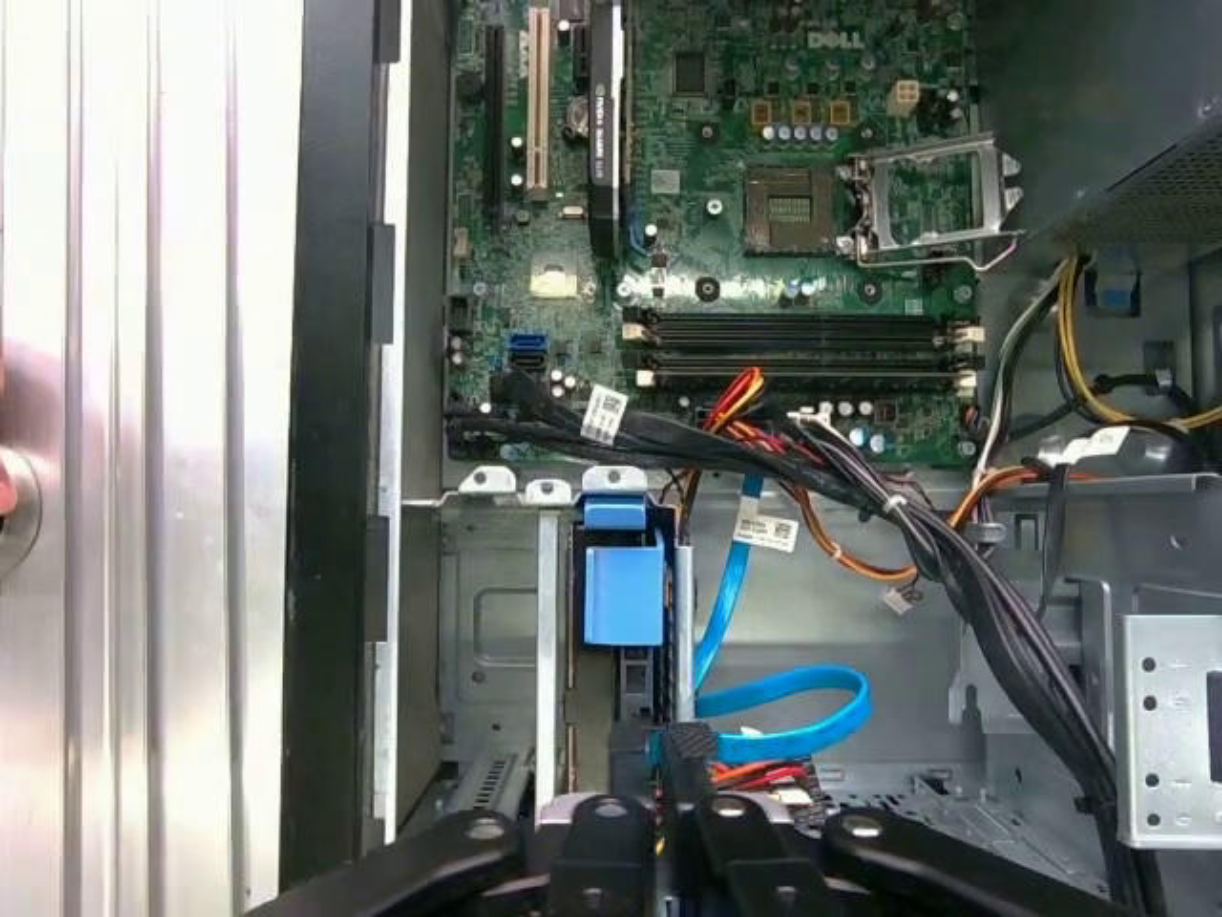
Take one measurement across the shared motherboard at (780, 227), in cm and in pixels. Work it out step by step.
Real size ≈ 23.9 cm
Endpoints: (450, 217), (985, 234)
Apparent size = sqrt((985 - 450)^2 + (234 - 217)^2) = 535 px
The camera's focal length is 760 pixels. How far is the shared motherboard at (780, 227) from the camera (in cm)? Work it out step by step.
Depth = focal length * real size / apparent size = 760 * 23.9 / 535 = 34.0 cm
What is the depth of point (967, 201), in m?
0.351
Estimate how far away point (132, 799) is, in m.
0.358
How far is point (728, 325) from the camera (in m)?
0.341
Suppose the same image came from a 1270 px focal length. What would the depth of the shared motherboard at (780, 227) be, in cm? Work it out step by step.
Depth = focal length * real size / apparent size = 1270 * 23.9 / 535 = 56.7 cm
